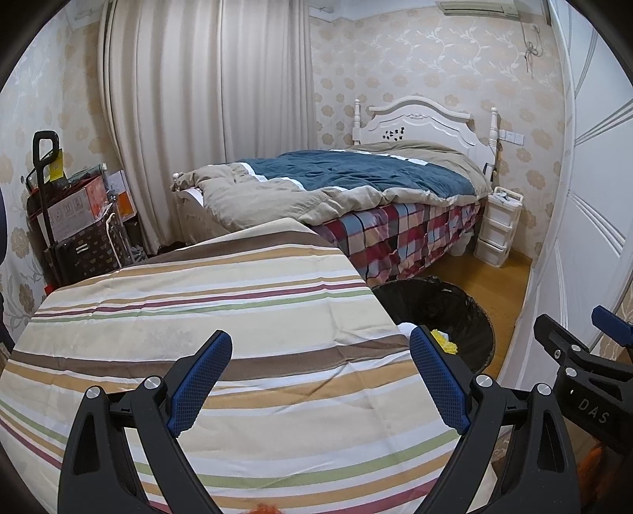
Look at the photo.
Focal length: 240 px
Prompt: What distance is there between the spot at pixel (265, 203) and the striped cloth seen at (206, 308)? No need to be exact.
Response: 0.36 meters.

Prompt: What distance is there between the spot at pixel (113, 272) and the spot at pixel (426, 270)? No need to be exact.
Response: 1.65 meters.

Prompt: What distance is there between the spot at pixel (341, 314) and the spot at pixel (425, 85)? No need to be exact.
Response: 2.43 meters.

